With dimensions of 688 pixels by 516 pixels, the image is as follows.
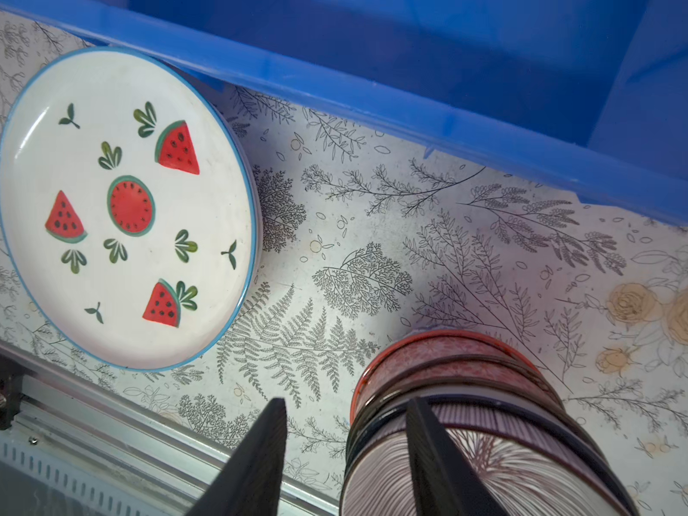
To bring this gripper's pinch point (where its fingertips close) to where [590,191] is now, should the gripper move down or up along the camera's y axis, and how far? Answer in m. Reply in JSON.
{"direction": "up", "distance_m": 0.071}

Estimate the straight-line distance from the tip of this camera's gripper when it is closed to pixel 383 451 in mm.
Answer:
38

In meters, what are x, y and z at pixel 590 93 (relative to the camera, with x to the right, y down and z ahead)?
(0.148, -0.093, 0.171)

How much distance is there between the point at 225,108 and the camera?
21.9 cm

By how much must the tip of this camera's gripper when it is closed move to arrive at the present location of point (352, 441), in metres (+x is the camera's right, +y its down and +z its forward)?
(0.004, 0.032, 0.042)

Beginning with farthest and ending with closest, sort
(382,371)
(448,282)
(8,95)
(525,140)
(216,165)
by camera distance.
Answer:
(8,95)
(448,282)
(216,165)
(382,371)
(525,140)

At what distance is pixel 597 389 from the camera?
0.679 feet

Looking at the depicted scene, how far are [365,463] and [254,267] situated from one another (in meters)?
0.119

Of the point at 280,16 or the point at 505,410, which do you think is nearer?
the point at 505,410

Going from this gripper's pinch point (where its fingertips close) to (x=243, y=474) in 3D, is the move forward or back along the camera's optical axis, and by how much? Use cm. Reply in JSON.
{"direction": "back", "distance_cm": 3.0}

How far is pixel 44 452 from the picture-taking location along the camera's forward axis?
0.309 meters

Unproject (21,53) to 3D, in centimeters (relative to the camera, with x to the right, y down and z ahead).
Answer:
(-27.1, -16.1, 24.3)

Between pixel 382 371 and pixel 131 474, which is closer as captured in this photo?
pixel 382 371

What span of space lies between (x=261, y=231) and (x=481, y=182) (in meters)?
0.155

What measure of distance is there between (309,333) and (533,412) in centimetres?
16.2

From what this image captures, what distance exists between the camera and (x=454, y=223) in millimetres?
204

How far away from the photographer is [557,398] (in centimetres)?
14.2

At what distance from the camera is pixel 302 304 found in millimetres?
235

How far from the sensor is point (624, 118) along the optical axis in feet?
0.500

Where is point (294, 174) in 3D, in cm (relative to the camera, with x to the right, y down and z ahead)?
(-3.8, -5.9, 21.9)

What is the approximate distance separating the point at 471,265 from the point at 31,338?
41.8cm

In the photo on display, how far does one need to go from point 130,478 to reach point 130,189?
274mm

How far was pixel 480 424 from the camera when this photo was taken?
10.7cm

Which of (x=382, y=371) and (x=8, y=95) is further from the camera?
(x=8, y=95)

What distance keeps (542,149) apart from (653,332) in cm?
18.6

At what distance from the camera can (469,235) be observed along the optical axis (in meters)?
0.204

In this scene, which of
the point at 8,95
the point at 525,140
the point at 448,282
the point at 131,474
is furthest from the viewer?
the point at 131,474
